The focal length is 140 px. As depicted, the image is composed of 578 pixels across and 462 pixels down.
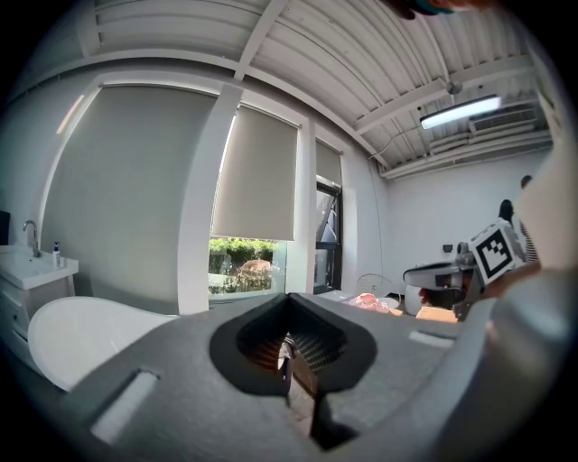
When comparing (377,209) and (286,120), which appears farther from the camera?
(377,209)

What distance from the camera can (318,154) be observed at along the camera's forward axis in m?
1.703

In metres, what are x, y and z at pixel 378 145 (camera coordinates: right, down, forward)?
(1.645, -1.483, 1.977)

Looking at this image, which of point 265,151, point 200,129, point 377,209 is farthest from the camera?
point 377,209

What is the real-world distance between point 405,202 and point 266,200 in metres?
2.811

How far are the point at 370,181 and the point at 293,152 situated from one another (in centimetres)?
148.8

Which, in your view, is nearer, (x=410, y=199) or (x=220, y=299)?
(x=220, y=299)

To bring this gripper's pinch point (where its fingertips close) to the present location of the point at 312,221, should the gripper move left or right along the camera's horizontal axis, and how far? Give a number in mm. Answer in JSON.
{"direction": "right", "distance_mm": 229}

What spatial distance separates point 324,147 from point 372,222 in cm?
136.4

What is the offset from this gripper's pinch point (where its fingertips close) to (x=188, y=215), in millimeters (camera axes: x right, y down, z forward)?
(-651, -133, 656)

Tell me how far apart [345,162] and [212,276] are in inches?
90.76

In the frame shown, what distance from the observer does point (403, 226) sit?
227.6 centimetres

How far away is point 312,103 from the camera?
1239mm

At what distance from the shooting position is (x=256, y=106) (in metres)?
1.191

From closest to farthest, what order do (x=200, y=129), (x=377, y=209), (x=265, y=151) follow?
(x=200, y=129), (x=265, y=151), (x=377, y=209)

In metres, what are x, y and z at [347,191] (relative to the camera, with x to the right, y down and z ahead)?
(0.865, -0.522, 1.861)

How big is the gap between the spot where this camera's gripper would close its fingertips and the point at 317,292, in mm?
1808

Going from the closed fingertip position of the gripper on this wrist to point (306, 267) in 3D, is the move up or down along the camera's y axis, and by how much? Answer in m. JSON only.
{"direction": "down", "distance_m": 0.312}

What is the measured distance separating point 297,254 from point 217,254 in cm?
76.9

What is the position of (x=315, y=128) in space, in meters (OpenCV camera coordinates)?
(0.358, -1.279, 1.515)

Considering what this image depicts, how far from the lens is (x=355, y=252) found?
65.84 inches

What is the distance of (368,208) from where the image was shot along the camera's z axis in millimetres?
1908

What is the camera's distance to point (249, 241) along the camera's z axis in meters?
1.334

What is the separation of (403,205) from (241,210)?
3.028m

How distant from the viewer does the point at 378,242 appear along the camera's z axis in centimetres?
205.5

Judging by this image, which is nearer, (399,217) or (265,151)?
(265,151)

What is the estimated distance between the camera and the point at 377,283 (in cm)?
200.1
